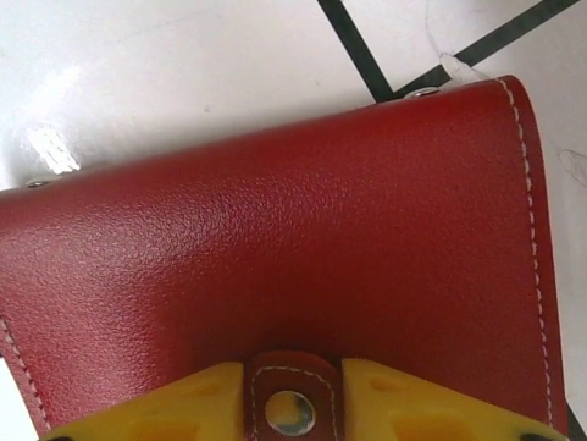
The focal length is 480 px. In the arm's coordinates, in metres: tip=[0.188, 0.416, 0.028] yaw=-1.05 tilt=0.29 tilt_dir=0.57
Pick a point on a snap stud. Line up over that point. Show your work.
Snap stud: at (292, 412)
Going straight down, the gripper lands at: (293, 387)
Error right in the picture ≈ 0.000 m
Error up in the picture ≈ -0.001 m
Picture right, in the arm's axes = (cos(yaw), sin(yaw)) = (cos(-1.05), sin(-1.05)) = (0.498, -0.867)
Picture up, in the arm's axes = (-sin(yaw), cos(yaw)) = (0.867, 0.498)
Move = error right · picture right + error up · picture up = 0.000 · (0.498, -0.867) + (-0.001) · (0.867, 0.498) = (-0.001, 0.000) m
Goal = tip + move = (0.188, 0.416) + (-0.001, 0.000) = (0.187, 0.416) m
Distance to move = √((-0.001)² + 0.000²) = 0.001 m
Lined up already (within 0.02 m)? 0.001 < 0.02, so yes
